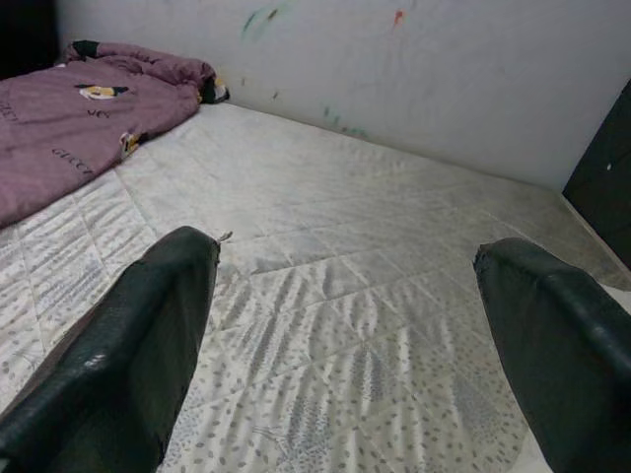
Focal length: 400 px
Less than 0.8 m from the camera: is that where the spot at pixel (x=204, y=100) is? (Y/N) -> N
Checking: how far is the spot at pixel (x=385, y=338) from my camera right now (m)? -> 0.600 m
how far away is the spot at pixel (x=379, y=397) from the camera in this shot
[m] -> 0.509 m
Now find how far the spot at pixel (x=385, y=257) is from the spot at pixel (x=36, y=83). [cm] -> 103.7 cm
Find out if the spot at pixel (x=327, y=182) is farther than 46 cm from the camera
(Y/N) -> Y
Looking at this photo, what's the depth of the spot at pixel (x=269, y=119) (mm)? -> 1309 mm
